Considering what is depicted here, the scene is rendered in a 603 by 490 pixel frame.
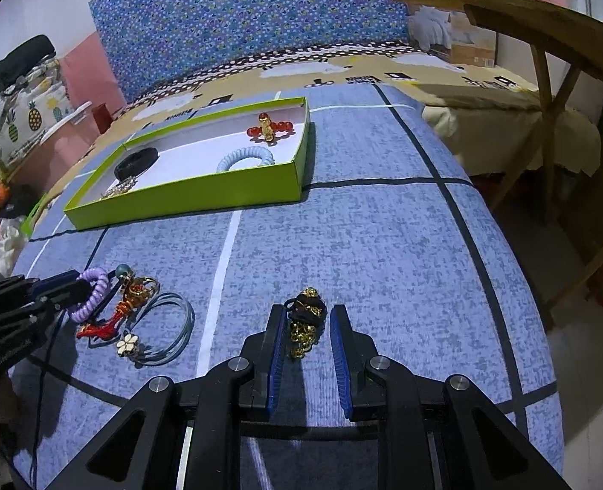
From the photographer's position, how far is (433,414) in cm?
5.9

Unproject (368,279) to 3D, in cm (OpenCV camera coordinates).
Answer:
(3.6, 1.8, 13.8)

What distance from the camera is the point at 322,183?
198 mm

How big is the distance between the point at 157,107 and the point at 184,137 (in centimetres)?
81.1

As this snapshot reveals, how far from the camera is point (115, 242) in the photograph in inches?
7.78

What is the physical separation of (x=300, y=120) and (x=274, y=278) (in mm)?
209

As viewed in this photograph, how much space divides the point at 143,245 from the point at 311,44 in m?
1.40

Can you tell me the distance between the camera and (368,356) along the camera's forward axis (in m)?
0.08

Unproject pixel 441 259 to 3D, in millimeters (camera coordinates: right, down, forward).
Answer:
(81, 8, 137)

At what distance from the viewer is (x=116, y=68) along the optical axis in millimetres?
979

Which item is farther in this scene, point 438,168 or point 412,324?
point 438,168

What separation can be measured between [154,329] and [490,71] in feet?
4.29

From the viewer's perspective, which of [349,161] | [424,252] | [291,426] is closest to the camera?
[291,426]

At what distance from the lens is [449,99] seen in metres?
0.45

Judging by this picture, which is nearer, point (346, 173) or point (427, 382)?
point (427, 382)

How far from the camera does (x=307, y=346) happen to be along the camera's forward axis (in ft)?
0.39

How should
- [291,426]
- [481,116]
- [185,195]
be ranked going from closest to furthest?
1. [291,426]
2. [185,195]
3. [481,116]

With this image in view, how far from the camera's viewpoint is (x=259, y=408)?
0.06m

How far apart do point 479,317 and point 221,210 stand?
19.0cm

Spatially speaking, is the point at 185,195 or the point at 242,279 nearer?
the point at 242,279

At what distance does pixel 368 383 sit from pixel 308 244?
101 millimetres

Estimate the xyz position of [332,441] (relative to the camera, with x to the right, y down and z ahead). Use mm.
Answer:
(13, 82, 87)

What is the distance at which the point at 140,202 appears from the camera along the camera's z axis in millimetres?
196
